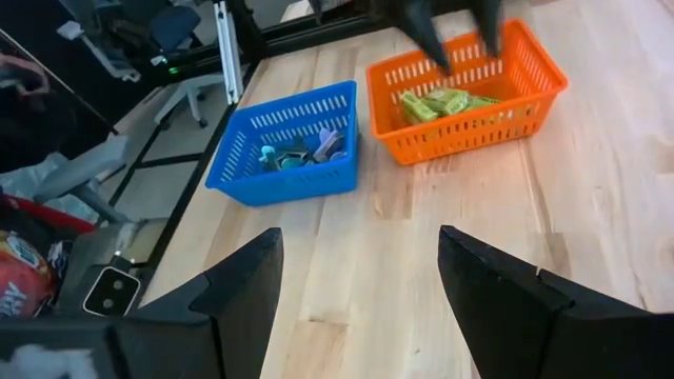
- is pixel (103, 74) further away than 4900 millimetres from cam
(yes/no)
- No
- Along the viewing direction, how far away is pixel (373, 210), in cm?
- 32 centimetres
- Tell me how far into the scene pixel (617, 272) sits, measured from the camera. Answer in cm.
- 22 centimetres
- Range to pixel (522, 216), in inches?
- 10 inches
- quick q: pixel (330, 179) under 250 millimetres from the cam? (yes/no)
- No
